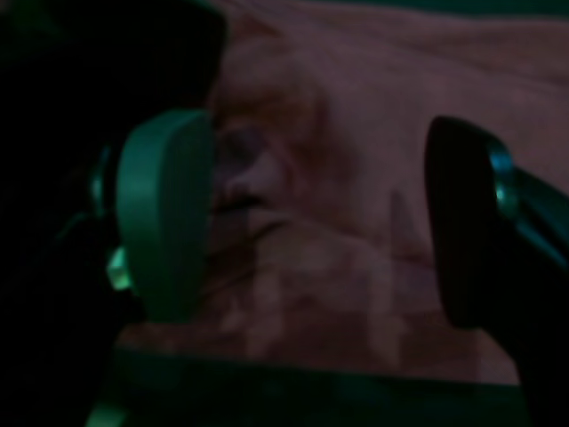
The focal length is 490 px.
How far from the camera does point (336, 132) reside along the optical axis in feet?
0.64

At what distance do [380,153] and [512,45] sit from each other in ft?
0.23

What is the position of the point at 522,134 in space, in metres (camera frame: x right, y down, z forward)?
(0.094, -0.031, 0.186)

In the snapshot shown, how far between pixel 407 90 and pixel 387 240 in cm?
6.2

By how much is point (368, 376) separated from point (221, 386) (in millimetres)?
68

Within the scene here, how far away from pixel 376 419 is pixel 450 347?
4.6 centimetres

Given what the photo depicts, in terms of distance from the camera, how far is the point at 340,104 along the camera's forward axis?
7.65 inches

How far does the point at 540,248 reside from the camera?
71 mm

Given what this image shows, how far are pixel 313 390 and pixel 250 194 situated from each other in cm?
9.3

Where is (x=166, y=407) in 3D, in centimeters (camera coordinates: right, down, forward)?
(-5.5, 9.1, 23.7)

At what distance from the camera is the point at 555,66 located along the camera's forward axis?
0.19 meters

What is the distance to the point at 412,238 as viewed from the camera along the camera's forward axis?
0.20 metres

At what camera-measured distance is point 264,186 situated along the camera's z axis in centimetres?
19.8

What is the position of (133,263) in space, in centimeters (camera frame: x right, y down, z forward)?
(-2.6, 0.9, 8.6)

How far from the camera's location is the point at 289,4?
8.03 inches

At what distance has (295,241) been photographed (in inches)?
7.99

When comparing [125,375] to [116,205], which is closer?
[116,205]

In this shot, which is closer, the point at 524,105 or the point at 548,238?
the point at 548,238

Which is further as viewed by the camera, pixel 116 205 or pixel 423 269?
pixel 423 269

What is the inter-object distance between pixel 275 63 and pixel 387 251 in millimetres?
89

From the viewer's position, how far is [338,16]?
0.664ft
